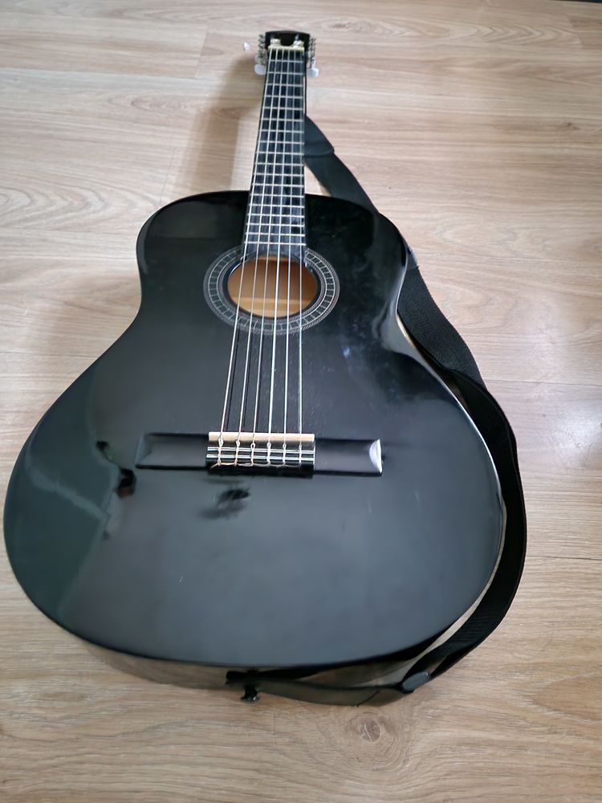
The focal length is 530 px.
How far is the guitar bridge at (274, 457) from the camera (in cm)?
40.6
